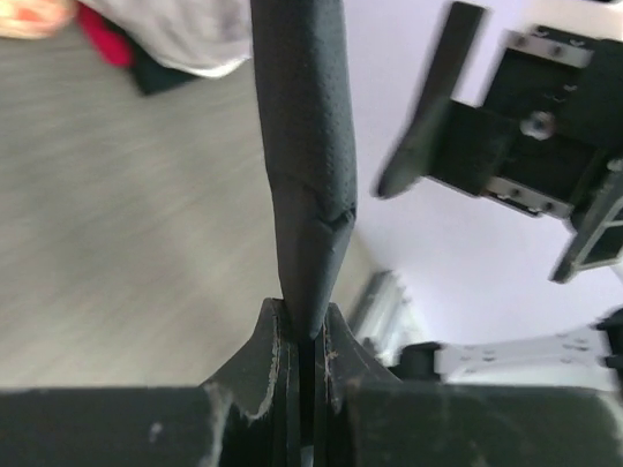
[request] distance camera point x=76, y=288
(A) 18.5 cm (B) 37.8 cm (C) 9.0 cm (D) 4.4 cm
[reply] (B) 37.8 cm
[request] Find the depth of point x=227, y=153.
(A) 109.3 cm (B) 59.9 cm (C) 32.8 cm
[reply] (B) 59.9 cm
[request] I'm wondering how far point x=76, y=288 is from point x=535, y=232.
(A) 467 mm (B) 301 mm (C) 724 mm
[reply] (C) 724 mm
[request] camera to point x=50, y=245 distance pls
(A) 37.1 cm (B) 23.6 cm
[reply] (A) 37.1 cm
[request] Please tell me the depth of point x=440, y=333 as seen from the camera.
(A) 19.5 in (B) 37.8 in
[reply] (B) 37.8 in
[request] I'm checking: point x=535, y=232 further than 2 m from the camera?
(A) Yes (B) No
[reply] (B) No
